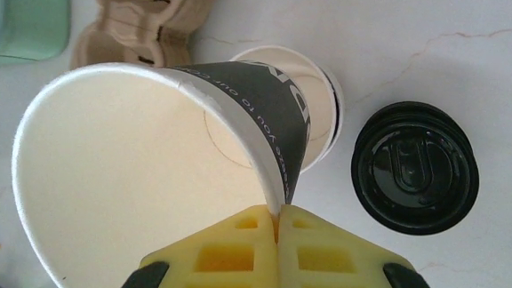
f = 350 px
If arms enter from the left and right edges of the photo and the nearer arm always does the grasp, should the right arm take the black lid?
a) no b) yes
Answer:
b
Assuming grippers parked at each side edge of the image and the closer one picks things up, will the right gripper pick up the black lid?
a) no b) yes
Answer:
b
